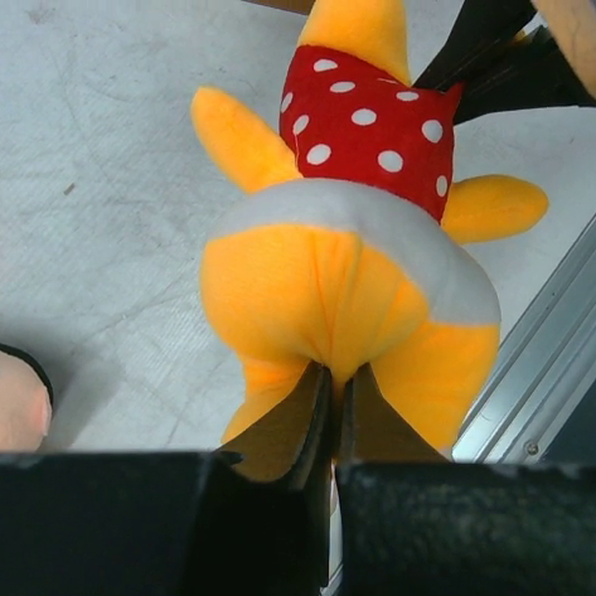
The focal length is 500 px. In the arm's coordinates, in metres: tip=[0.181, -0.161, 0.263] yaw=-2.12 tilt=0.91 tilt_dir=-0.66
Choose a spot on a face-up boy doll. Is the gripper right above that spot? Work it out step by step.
Face-up boy doll: pixel (6, 384)
Where the gripper would land: (317, 334)
Error right in the image ≈ -0.189 m
Error up in the image ≈ -0.029 m
Image right, in the arm's axes = (cos(yaw), sin(yaw)) = (cos(-2.12), sin(-2.12)) = (-0.522, -0.853)
Image up, in the arm's axes = (-sin(yaw), cos(yaw)) = (0.853, -0.522)
Move = error right × image right + error up × image up = -0.189 × (-0.522, -0.853) + (-0.029) × (0.853, -0.522) = (0.074, 0.176) m
New position = tip + move = (0.181, -0.161) + (0.074, 0.176) = (0.255, 0.015) m
Length of the move = √(0.074² + 0.176²) = 0.191 m
Lined up (within 0.02 m)? 0.191 ≥ 0.02, so no
